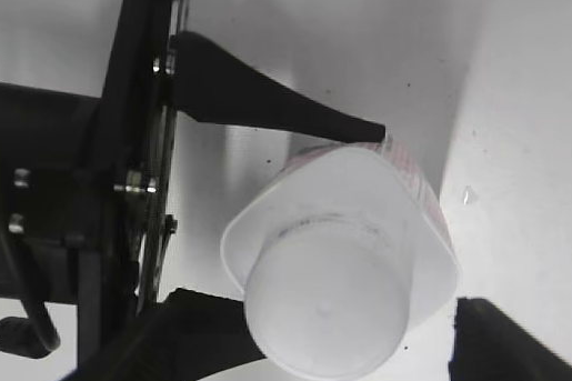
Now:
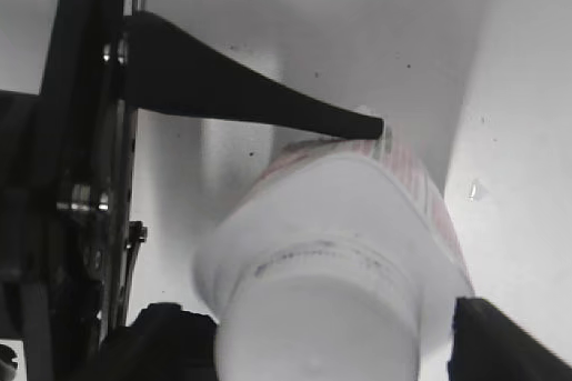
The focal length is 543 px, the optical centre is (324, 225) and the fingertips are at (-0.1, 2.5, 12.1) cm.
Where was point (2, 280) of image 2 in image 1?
[68, 245]
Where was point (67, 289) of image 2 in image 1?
[112, 264]
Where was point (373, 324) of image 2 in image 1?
[372, 274]
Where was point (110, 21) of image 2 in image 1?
[157, 41]
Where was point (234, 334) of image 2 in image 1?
[260, 285]
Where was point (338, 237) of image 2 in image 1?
[345, 211]
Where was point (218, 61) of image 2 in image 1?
[249, 70]
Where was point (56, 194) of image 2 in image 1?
[113, 178]
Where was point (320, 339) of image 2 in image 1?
[329, 287]
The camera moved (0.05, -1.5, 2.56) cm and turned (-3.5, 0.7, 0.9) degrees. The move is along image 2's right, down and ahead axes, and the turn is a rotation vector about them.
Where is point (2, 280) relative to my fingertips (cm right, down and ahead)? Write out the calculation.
Same point in image 1: (68, 245)
Lens distortion: small
Without the rotation = (68, 245) rotated by (3.5, -0.7, -0.9) degrees = (60, 216)
Shift in y = 216 - 280 = -64 px
Pixels from centre = 216 - 225 = -9 px
Depth = (focal length · move down - pixels from centre · move ahead) / shift = (543 · (-1.5) - (-9) · 2.56) / (-64) = (-814.5 - (-23.04)) / (-64) = -791.46 / (-64) = 12.4 cm
Right of the camera = (x - centre x) · depth / focal length = (2 - 324) · 12.4 / 543 = -7.4 cm
Down from the camera = (y - centre y) · depth / focal length = (280 - 225) · 12.4 / 543 = 1.3 cm
From the fingertips = (right, down, depth) - fingertips = (-7.4, 1.3, 12.4) - (-0.1, 2.5, 12.1) = (-7.3, -1.2, 0.3) cm
Is that point where the fingertips would close? no
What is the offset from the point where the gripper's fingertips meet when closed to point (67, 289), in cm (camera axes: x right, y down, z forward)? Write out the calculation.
Same point in image 1: (112, 264)
Lens distortion: small
Without the rotation = (112, 264) rotated by (3.5, -0.7, -0.9) degrees = (105, 234)
Shift in y = 234 - 289 = -55 px
Pixels from centre = 234 - 225 = 9 px
Depth = (focal length · move down - pixels from centre · move ahead) / shift = (543 · (-1.5) - 9 · 2.56) / (-55) = (-814.5 - 23.04) / (-55) = -837.54 / (-55) = 15.2 cm
Right of the camera = (x - centre x) · depth / focal length = (67 - 324) · 15.2 / 543 = -7.2 cm
Down from the camera = (y - centre y) · depth / focal length = (289 - 225) · 15.2 / 543 = 1.8 cm
From the fingertips = (right, down, depth) - fingertips = (-7.2, 1.8, 15.2) - (-0.1, 2.5, 12.1) = (-7.1, -0.7, 3.1) cm
Is that point where the fingertips would close? no
